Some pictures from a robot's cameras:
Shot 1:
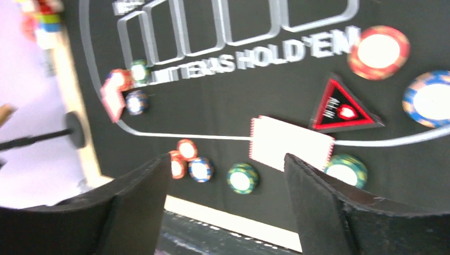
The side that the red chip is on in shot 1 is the right.
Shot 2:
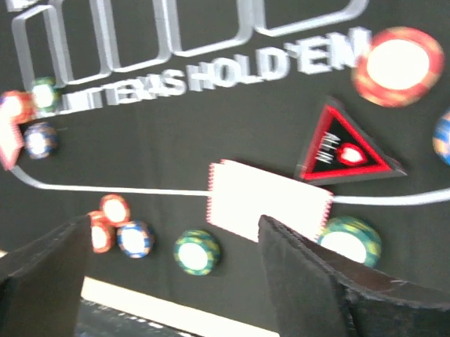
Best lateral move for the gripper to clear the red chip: left.
